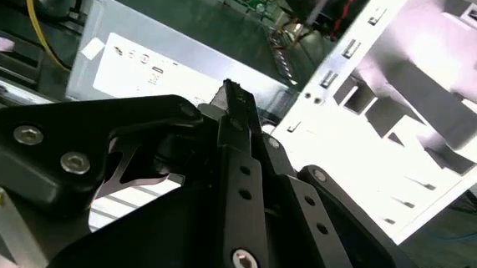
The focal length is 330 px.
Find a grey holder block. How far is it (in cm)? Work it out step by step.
Pixel: (438, 108)
Endpoints: (419, 115), (444, 90)
Size in pixels = √((444 − 419)² + (115 − 90)²) = 35 px
Real size ≈ 3.1 cm
Depth = focal length × real size ÷ size in pixels = 330 × 3.1 ÷ 35 = 29.2 cm
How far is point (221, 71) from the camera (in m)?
0.22
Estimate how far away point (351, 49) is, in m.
0.19
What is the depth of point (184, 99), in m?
0.12
